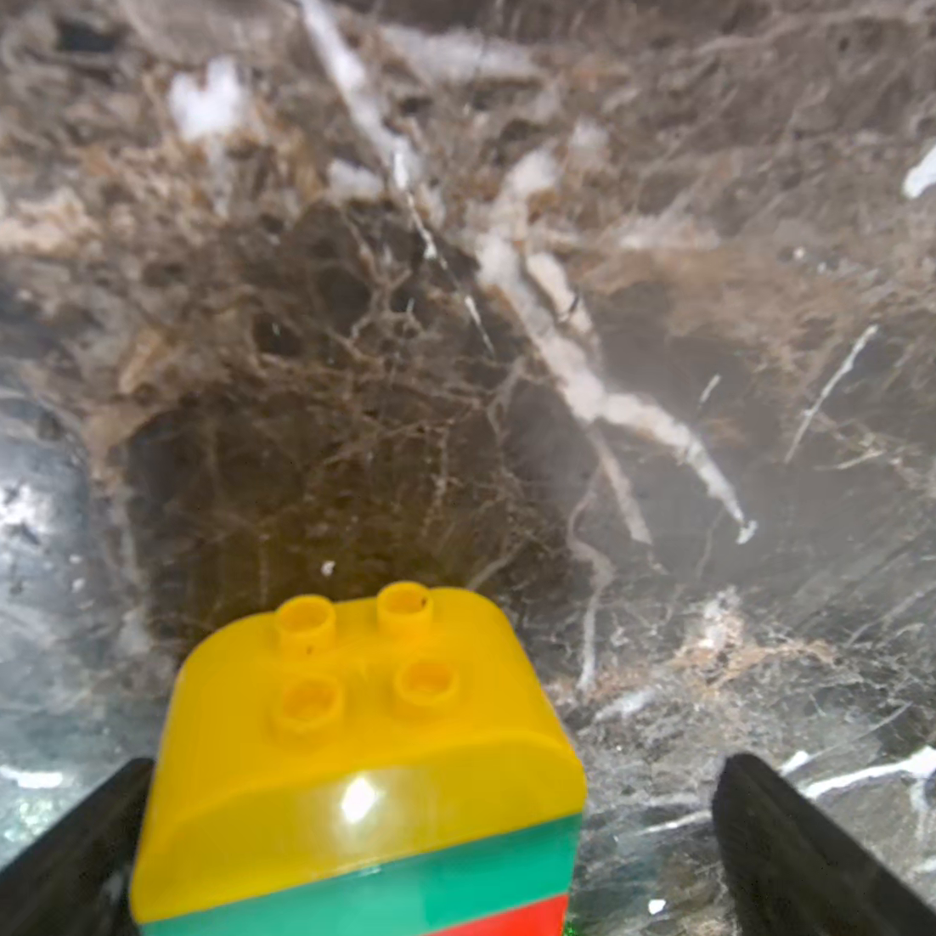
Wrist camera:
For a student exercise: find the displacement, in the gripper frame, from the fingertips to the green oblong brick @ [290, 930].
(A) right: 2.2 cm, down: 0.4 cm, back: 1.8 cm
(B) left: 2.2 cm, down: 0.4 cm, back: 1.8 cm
(B) left: 2.2 cm, down: 0.4 cm, back: 1.8 cm
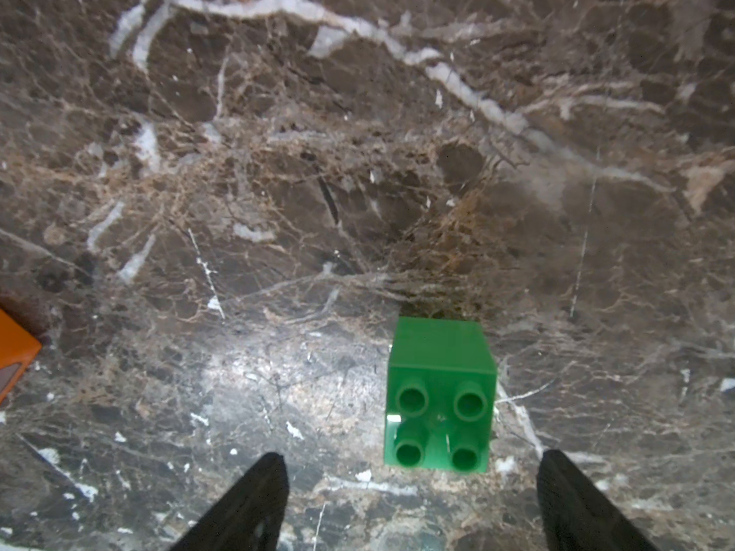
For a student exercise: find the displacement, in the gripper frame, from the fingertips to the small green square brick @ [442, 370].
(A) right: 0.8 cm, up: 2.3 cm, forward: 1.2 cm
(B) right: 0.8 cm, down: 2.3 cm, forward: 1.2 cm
(A) right: 0.8 cm, up: 2.3 cm, forward: 1.2 cm
